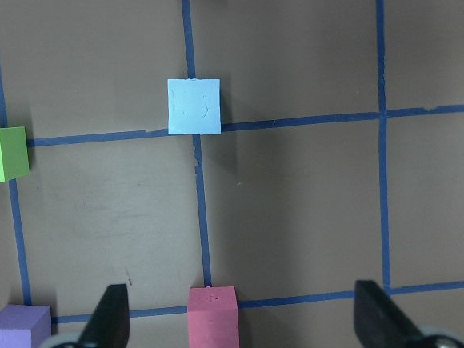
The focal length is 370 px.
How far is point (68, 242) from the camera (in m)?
0.49
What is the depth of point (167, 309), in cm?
49.8
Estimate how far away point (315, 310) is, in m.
0.50
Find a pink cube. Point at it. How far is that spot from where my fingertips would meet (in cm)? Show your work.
Where the fingertips would meet: at (238, 290), depth ≈ 16.0 cm
Pink cube: at (213, 316), depth ≈ 43.7 cm
Ahead = object depth - fingertip depth = 43.7 - 16.0 = 27.7 cm
Right of the fingertips ≈ -0.9 cm
Down from the fingertips ≈ 13.0 cm
Total distance = √(ahead² + right² + down²) = √(27.7² + (-0.9)² + 13.0²) = 30.6 cm
